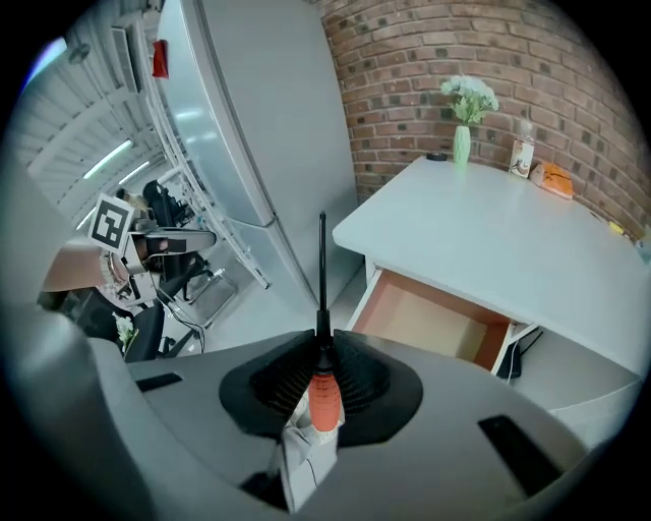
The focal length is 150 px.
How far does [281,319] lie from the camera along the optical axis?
991 mm

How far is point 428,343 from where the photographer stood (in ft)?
0.94

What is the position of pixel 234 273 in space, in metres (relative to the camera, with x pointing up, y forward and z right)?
(-0.172, 1.497, -0.961)

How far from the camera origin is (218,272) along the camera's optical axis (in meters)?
1.57

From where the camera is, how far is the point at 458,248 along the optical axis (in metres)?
0.15

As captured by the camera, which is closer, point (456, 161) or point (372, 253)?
point (372, 253)

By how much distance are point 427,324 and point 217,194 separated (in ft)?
2.79

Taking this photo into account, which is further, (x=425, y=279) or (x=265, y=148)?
(x=265, y=148)

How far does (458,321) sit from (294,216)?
1.805 ft

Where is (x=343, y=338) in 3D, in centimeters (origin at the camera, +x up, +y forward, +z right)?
(-5.3, 9.3, 1.2)

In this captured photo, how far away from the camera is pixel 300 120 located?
0.40 m

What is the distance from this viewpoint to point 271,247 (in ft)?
1.66

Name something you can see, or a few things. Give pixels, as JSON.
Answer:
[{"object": "screwdriver", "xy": [322, 400]}]

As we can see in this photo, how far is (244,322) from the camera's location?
1035 millimetres

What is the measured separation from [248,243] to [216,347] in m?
0.88

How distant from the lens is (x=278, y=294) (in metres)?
1.12

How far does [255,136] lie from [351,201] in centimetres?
55.1

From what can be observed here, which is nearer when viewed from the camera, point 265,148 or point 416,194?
point 416,194
